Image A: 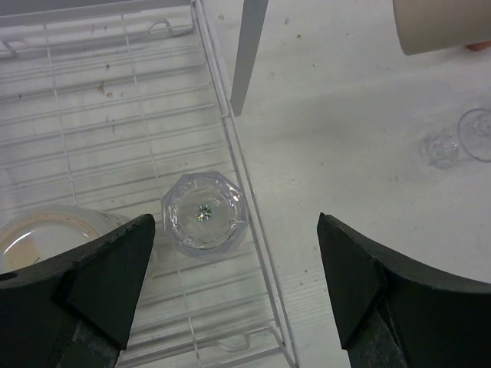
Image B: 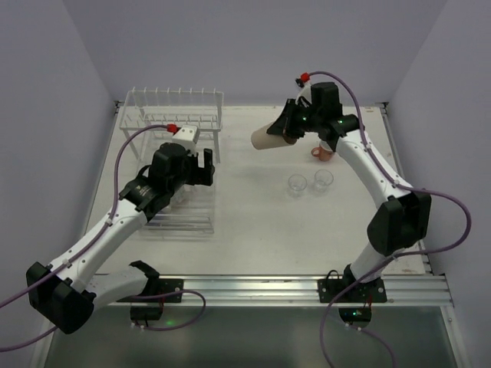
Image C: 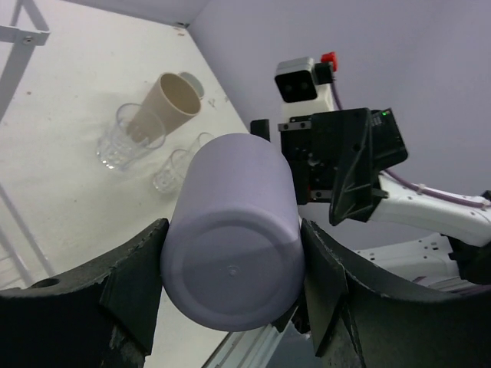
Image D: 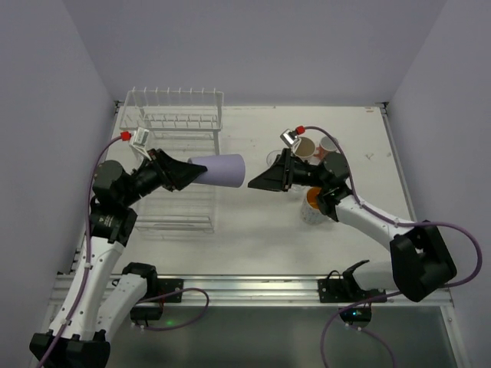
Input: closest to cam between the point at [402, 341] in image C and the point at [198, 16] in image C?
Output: It looks like the point at [402, 341] in image C is nearer.
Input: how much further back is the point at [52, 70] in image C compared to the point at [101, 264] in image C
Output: 40.4 cm more distance.
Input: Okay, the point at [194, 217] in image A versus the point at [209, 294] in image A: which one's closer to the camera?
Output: That would be the point at [194, 217] in image A.
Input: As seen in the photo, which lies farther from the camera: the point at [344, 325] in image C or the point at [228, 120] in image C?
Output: The farther one is the point at [228, 120] in image C.
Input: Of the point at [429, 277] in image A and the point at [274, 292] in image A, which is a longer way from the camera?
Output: Probably the point at [274, 292] in image A.
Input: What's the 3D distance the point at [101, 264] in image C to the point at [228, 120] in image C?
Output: About 77.5 cm apart.
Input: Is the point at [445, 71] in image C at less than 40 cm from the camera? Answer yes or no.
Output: No.
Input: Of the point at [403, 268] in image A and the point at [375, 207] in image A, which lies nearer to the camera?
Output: The point at [403, 268] in image A, by the look of it.
